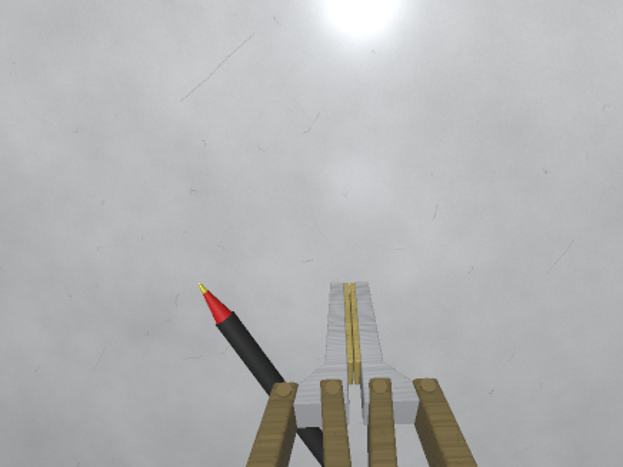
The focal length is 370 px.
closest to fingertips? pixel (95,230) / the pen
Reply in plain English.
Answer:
It would be the pen.
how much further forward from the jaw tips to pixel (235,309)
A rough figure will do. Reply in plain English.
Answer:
It's 8 mm.
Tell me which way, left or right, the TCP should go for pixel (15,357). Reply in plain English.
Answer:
Should be left.
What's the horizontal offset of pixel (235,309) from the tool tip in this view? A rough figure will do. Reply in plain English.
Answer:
That's 54 mm to the left.
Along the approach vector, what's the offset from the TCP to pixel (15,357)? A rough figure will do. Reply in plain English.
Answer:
Pixel (15,357): 9 mm.
